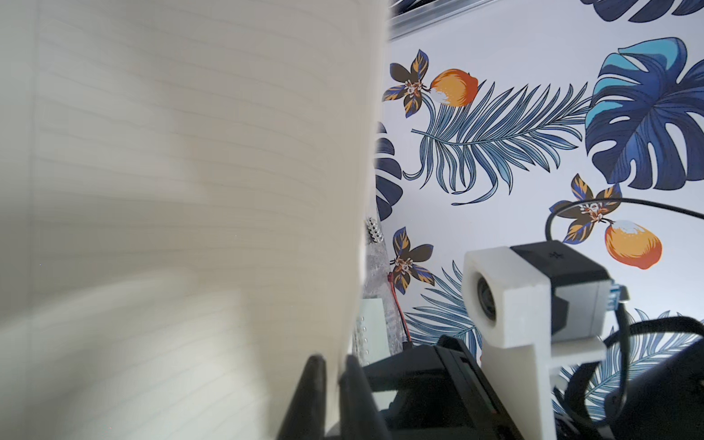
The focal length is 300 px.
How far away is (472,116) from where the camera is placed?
0.607 meters

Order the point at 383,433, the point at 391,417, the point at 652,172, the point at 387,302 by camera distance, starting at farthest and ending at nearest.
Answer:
the point at 652,172 > the point at 387,302 > the point at 391,417 > the point at 383,433

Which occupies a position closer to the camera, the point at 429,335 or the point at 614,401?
the point at 614,401

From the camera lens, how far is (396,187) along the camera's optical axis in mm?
663

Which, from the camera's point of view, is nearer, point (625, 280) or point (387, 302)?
point (387, 302)

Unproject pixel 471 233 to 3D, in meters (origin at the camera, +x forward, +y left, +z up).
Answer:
(0.638, -0.244, -0.024)

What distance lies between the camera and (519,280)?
12.6cm

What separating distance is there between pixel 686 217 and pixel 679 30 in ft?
0.963

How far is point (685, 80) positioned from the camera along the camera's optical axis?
1.721ft

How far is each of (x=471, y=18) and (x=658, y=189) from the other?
17.22 inches

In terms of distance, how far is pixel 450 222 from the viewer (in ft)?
2.118

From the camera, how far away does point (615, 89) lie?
1.791 feet

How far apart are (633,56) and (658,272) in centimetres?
35.5

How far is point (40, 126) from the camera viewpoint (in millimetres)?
80

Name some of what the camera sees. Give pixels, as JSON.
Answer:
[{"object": "lifted page", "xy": [172, 208]}]

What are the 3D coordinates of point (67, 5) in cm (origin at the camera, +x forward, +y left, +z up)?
(8.6, 9.0, 6.3)

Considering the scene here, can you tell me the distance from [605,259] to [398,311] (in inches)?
15.32

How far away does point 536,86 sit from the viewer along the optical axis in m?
0.573
